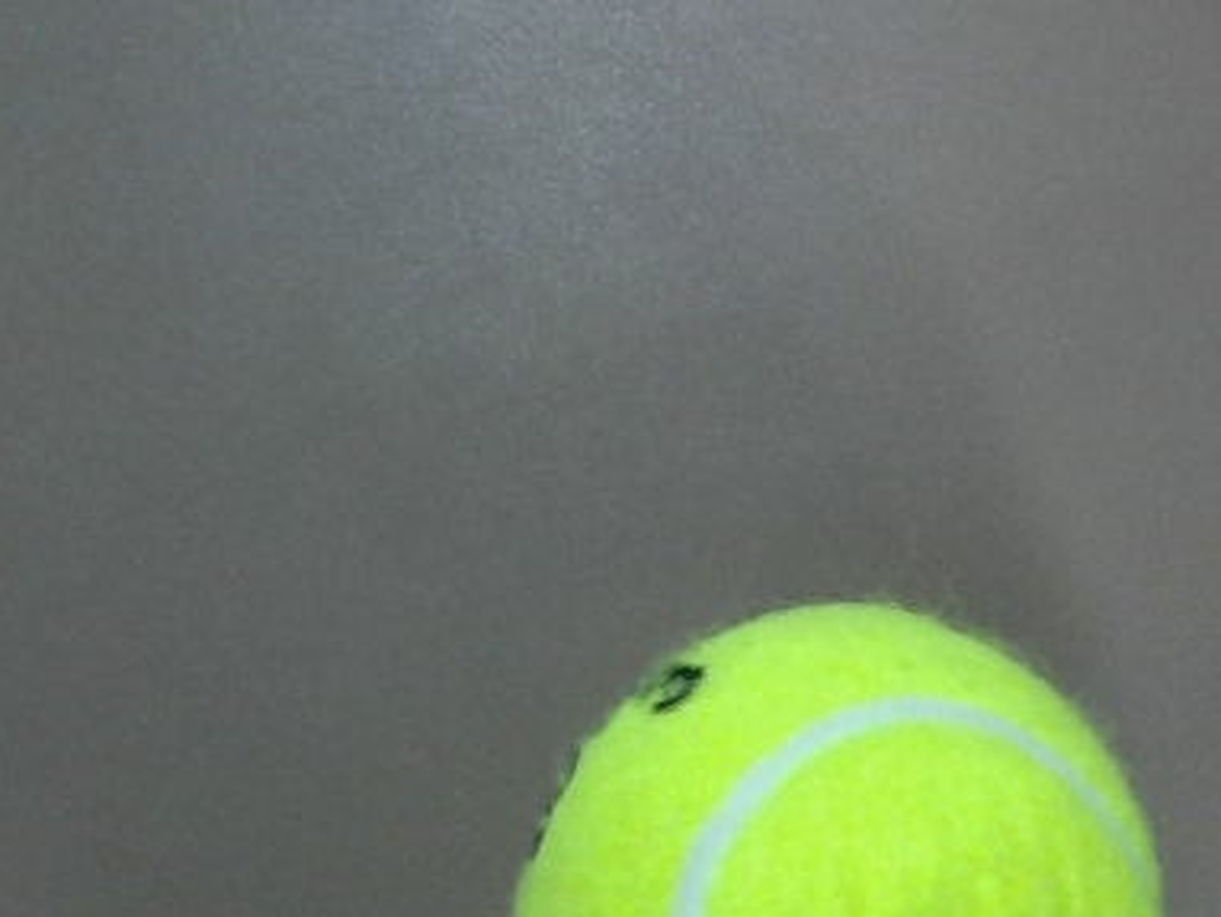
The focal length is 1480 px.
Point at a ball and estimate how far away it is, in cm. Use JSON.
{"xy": [844, 835], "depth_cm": 12.7}
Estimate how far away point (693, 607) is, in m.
0.196
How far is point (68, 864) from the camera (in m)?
0.184
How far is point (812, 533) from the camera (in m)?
0.199
